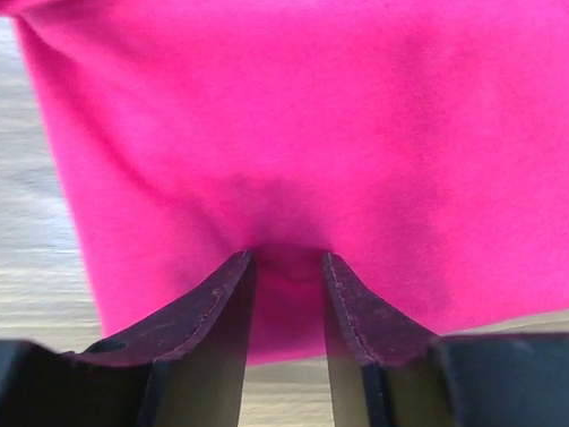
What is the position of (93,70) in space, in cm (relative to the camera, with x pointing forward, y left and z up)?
(13.6, 5.8, 4.3)

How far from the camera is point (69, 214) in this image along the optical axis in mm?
154

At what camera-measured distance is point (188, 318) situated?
0.296ft

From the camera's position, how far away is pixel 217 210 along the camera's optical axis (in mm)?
152

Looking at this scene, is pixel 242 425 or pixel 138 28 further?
pixel 242 425

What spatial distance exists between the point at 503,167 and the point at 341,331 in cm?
10.2

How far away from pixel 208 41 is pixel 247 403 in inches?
5.41

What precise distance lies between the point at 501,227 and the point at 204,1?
125mm

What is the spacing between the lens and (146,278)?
0.516 feet

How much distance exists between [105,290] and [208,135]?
0.07 metres

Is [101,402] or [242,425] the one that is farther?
[242,425]

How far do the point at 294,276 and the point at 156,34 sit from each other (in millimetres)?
91

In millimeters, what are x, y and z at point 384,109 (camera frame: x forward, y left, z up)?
(144, -33, 34)

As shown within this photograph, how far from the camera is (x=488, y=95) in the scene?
0.14 m

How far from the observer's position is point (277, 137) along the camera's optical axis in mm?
145

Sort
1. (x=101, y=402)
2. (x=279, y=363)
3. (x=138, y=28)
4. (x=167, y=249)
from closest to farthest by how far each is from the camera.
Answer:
(x=101, y=402), (x=138, y=28), (x=167, y=249), (x=279, y=363)

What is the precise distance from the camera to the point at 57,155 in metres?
0.14

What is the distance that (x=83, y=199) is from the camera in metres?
0.15

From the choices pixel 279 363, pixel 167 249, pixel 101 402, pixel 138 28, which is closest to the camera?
pixel 101 402

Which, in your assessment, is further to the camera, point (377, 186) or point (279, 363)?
point (279, 363)

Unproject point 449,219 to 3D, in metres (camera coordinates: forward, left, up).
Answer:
(0.155, -0.059, -0.002)

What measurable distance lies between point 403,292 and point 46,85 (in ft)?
0.45

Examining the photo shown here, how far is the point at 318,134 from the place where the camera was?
145 mm
